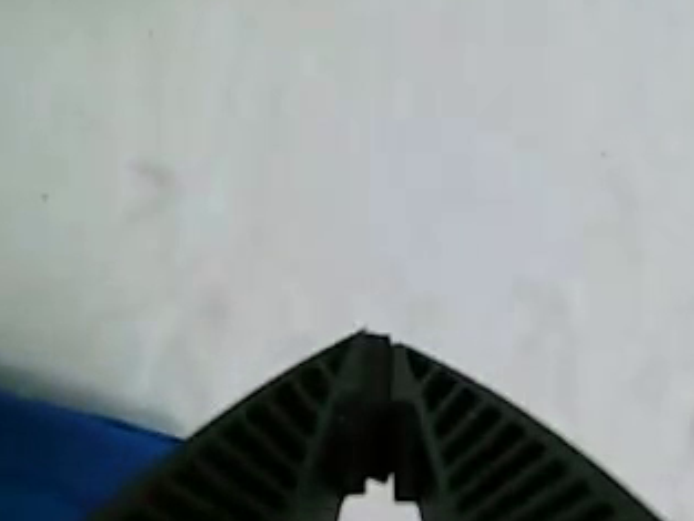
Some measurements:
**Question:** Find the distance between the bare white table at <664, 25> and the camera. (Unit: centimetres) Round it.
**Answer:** 19 centimetres

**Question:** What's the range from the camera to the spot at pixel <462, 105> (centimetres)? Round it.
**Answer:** 20 centimetres

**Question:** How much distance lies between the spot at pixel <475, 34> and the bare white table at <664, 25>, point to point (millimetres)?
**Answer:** 37 millimetres

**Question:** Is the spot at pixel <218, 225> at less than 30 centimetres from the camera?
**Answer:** yes

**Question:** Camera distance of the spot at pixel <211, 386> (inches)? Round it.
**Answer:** 9 inches

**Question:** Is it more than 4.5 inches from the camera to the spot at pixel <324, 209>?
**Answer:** yes

